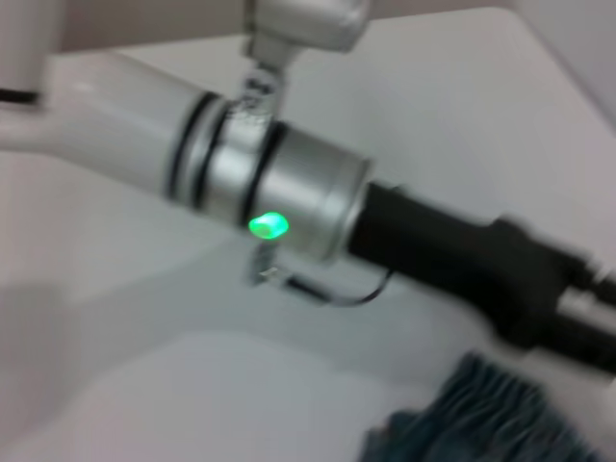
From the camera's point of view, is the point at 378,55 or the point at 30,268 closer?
the point at 30,268

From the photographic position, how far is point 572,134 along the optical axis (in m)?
0.532

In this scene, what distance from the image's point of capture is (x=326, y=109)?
56.1cm

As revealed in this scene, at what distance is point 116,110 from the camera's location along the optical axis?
22.9 cm

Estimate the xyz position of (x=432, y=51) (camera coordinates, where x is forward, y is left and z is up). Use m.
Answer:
(0.620, -0.125, 0.191)

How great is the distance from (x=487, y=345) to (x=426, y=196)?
0.141 m

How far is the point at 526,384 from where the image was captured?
371 mm

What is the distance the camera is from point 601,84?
21.25 inches

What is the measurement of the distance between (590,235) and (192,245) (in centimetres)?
31.0

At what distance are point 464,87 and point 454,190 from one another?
0.471ft

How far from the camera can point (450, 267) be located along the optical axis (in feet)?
0.813

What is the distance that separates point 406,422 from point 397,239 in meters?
0.165

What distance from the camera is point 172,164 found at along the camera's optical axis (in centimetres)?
23.5

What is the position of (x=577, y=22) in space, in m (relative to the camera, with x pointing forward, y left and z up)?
(0.554, -0.248, 0.198)

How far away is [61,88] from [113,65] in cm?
2.2

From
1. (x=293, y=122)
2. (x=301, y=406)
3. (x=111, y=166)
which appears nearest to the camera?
(x=111, y=166)

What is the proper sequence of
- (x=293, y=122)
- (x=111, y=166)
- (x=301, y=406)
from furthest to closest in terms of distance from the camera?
(x=293, y=122)
(x=301, y=406)
(x=111, y=166)

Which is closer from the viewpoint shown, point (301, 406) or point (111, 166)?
point (111, 166)

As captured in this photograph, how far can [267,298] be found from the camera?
423 mm

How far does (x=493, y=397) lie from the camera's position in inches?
14.41

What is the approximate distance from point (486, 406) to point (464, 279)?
5.84 inches

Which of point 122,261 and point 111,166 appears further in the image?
point 122,261

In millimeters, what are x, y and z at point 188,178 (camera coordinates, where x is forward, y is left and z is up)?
(237, 51, 22)
